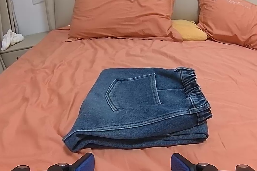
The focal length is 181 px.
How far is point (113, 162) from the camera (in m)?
0.38
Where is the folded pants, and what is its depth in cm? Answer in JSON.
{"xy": [139, 108], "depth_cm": 41.9}
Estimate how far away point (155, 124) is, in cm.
39.2
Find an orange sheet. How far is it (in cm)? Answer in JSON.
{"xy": [253, 101], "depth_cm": 51.5}
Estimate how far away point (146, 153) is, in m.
0.40
